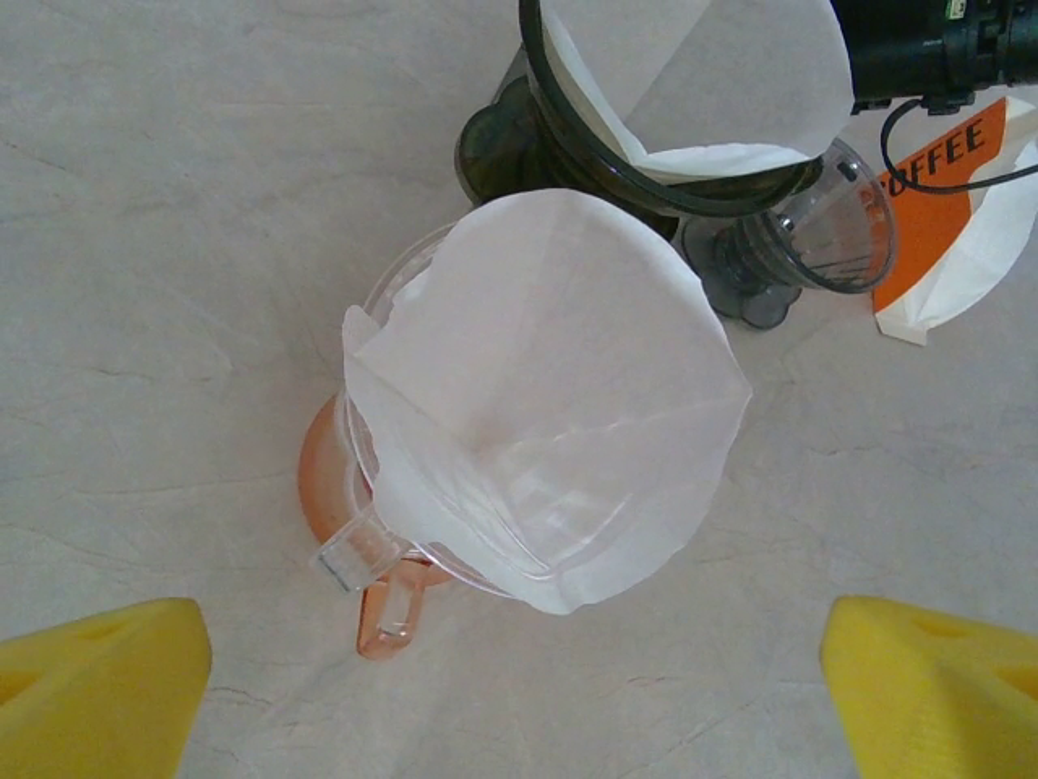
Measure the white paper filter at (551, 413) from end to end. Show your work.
Actual size ≈ 9.2 cm
Edges: (432, 264), (667, 558)
Apparent size = √((667 − 432)² + (558 − 264)²) = 376 px
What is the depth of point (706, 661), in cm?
34.8
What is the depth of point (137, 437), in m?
0.278
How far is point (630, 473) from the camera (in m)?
0.183
